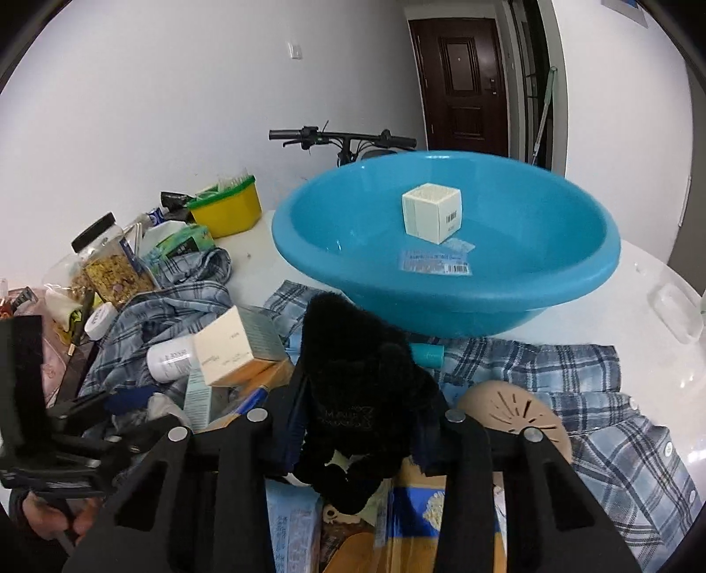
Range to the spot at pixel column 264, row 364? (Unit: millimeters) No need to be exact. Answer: ~175 mm
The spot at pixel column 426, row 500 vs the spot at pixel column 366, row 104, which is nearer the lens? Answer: the spot at pixel column 426, row 500
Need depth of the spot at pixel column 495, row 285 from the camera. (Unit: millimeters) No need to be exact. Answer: ~119 mm
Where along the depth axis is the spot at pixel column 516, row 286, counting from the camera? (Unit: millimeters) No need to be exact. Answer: ~117 mm
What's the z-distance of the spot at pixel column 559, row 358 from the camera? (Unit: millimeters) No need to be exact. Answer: ~174 mm
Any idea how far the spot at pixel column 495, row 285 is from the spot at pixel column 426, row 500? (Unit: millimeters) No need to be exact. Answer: ~104 mm
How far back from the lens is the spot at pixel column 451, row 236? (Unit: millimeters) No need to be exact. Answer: ~344 mm
